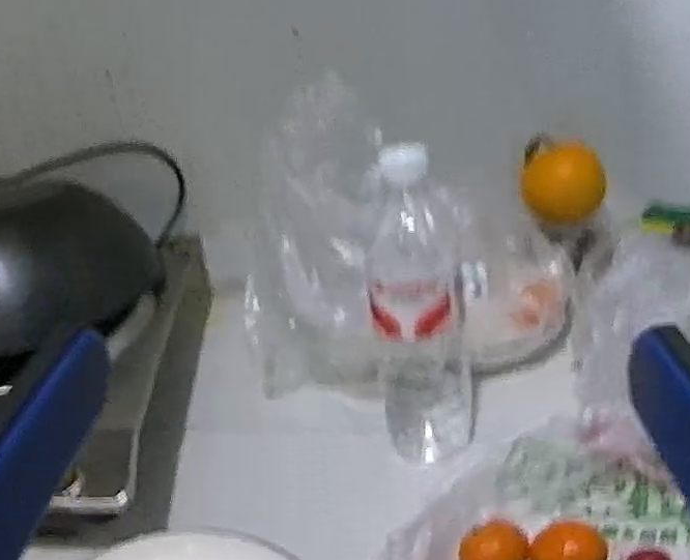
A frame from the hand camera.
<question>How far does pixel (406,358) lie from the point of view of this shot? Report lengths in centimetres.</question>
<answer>From the viewpoint of this photo, pixel (406,358) is 39.7 centimetres away.</answer>
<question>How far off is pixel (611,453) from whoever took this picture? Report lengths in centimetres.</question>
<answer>From the viewpoint of this photo, pixel (611,453) is 35.7 centimetres away.</answer>
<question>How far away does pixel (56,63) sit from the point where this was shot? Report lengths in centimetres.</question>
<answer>From the viewpoint of this photo, pixel (56,63) is 65.9 centimetres away.</answer>
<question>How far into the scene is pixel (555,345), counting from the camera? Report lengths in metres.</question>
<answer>The depth of pixel (555,345) is 0.545 metres.</answer>
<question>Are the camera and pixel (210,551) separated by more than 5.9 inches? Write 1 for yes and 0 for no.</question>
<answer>1</answer>
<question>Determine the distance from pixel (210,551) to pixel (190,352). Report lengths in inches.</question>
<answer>A string stretched from pixel (210,551) to pixel (190,352) would measure 13.2 inches.</answer>
